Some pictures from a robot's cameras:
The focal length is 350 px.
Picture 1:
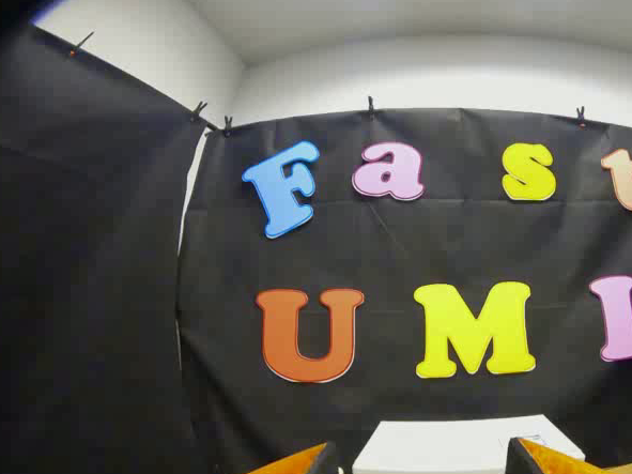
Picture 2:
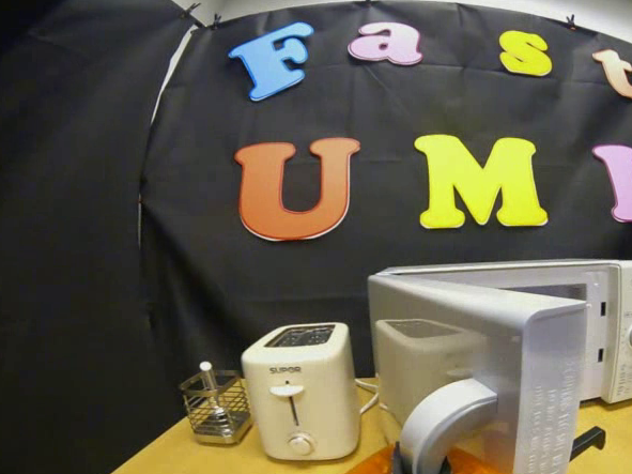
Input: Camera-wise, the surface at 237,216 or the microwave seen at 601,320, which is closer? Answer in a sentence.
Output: Between the microwave seen at 601,320 and the surface at 237,216, the nearer to the camera turns out to be the microwave seen at 601,320.
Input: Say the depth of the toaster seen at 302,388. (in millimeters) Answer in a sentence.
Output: Seen from the camera, the toaster seen at 302,388 lies at a depth of 341 mm.
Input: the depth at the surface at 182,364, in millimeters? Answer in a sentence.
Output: The range from the camera to the surface at 182,364 is 822 mm.
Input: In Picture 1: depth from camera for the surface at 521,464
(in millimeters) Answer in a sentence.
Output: From where the picture was taken, the surface at 521,464 is about 88 mm away.
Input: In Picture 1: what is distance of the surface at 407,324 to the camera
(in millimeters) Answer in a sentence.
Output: The camera sees the surface at 407,324 at a depth of 911 mm.
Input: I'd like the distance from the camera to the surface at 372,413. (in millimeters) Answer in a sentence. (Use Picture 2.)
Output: The range from the camera to the surface at 372,413 is 455 mm.
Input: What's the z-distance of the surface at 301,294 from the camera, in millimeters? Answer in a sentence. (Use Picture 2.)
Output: From the lens, the surface at 301,294 is about 825 mm away.
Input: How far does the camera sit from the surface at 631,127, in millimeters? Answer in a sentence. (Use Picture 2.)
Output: The distance between the lens and the surface at 631,127 is 734 mm.
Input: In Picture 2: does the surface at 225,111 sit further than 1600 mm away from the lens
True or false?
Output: false
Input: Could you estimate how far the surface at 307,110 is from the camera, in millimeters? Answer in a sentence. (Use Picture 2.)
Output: From where the picture was taken, the surface at 307,110 is about 924 mm away.
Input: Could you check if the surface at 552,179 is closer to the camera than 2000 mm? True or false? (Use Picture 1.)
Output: true
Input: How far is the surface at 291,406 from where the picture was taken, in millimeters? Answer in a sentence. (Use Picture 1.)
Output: The camera sees the surface at 291,406 at a depth of 888 mm.
